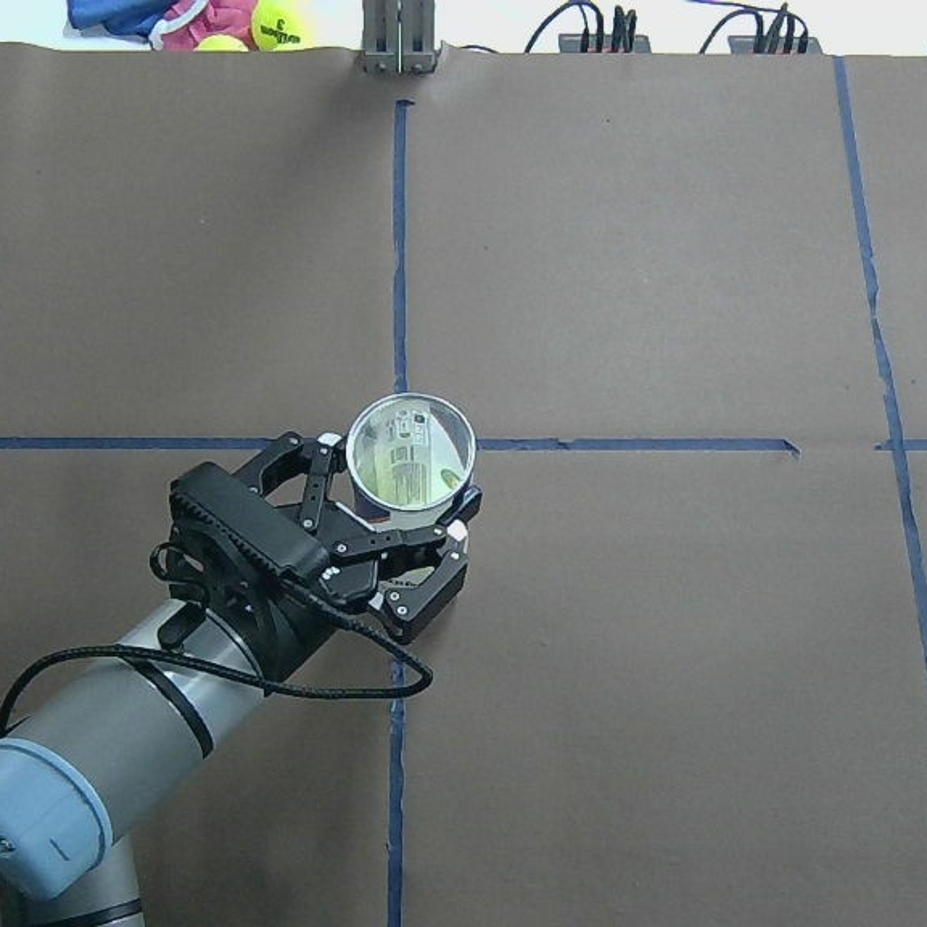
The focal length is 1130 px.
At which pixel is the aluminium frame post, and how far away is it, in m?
(398, 39), 0.993 m
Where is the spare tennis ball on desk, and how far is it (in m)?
(274, 24), 1.120 m
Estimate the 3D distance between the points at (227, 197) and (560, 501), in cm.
40.1
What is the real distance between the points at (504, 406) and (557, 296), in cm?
11.5
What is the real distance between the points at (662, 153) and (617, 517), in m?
0.356
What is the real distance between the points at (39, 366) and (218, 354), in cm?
14.6
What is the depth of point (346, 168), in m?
0.992
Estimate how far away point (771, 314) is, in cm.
94.2
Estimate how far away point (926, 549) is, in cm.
86.6
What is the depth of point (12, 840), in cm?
51.1
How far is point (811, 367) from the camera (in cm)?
93.0
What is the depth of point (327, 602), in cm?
60.7
